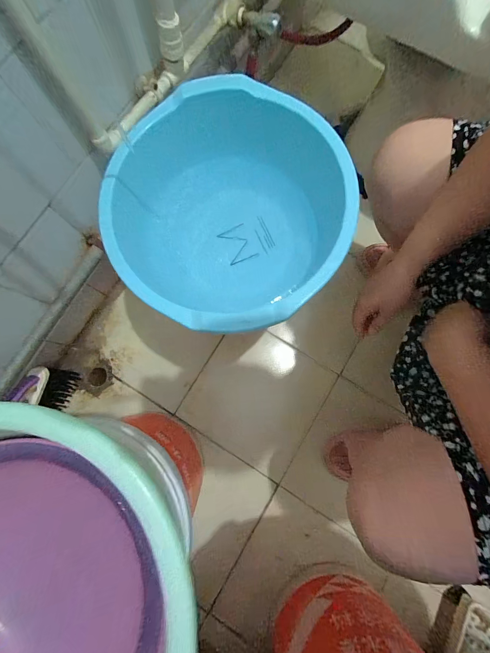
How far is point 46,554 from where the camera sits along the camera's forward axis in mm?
226

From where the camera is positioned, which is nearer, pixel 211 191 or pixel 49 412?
pixel 49 412

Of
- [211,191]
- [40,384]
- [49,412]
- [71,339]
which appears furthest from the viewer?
[71,339]

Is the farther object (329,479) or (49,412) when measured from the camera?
(329,479)

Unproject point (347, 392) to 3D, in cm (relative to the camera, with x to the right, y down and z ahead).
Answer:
(25.8, 16.7, 70.0)

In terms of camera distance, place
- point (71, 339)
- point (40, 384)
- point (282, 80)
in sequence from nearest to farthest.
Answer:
point (40, 384) → point (71, 339) → point (282, 80)

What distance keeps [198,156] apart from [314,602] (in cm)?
81.8

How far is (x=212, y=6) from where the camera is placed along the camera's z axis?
50.7cm

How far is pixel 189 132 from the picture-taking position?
436 millimetres

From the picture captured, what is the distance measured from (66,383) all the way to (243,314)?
570 millimetres

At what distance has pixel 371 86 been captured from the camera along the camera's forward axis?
37.53 inches

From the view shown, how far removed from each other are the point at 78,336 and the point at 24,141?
1.472ft

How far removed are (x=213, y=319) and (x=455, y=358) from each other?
30.4 centimetres

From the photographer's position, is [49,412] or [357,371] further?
[357,371]

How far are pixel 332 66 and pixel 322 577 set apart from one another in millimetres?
1376

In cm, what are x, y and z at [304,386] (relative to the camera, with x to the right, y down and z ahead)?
(15.3, 15.5, 71.6)

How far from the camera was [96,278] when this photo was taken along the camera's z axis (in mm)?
673

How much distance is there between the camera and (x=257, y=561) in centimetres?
61.3

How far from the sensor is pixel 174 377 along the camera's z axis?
2.306 feet

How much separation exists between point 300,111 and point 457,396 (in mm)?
435

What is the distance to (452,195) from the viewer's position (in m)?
0.344

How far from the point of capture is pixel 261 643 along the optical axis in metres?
0.553

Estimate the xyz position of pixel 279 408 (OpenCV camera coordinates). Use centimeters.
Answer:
(8.9, 21.1, 71.3)
